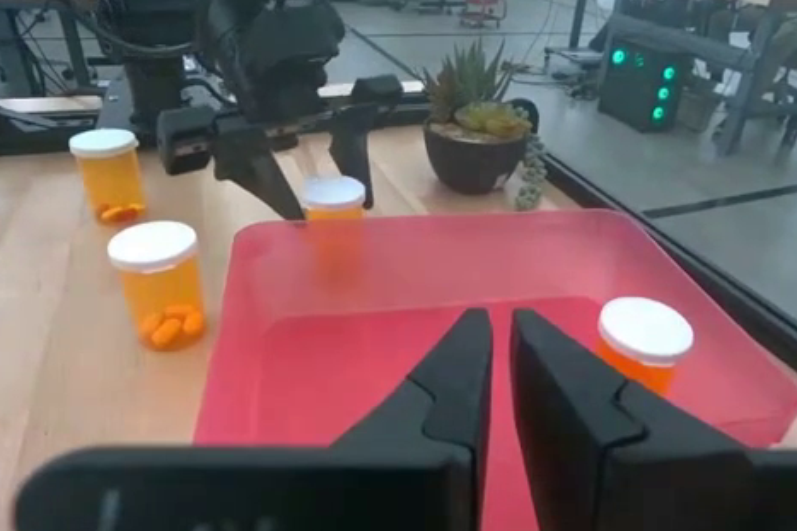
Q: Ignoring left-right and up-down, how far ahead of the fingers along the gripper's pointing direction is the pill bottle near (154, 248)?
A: roughly 18.5 cm
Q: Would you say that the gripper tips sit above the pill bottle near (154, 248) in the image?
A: no
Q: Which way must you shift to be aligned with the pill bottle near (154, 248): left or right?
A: left
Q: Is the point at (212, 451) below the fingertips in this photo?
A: yes
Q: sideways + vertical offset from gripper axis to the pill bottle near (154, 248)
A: 17.2 cm to the left / 5.1 cm down
